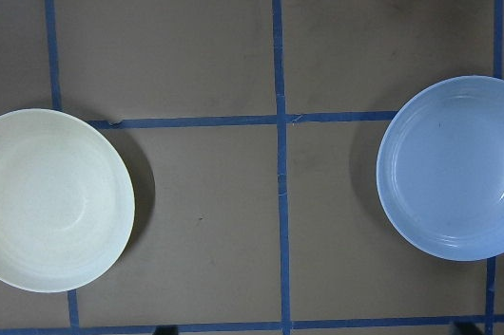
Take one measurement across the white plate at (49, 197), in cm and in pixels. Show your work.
True span ≈ 20.1 cm
Edge pixels: (53, 110), (53, 292)
Span in pixels = 292 − 110 = 182 px
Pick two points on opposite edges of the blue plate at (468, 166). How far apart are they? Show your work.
True span ≈ 20.1 cm
Edge pixels: (469, 76), (469, 261)
Span in pixels = 261 − 76 = 185 px
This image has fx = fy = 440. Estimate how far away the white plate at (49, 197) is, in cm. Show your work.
Depth = focal length × true span / span in pixels = 440 × 20.1 / 182 = 48.6 cm
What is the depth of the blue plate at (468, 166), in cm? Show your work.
Depth = focal length × true span / span in pixels = 440 × 20.1 / 185 = 47.8 cm
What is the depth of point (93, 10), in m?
0.477
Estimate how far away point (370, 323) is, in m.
0.518
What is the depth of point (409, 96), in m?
0.489
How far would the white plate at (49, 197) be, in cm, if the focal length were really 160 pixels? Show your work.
Depth = focal length × true span / span in pixels = 160 × 20.1 / 182 = 17.7 cm
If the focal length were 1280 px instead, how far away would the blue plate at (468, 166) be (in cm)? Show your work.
Depth = focal length × true span / span in pixels = 1280 × 20.1 / 185 = 139.1 cm
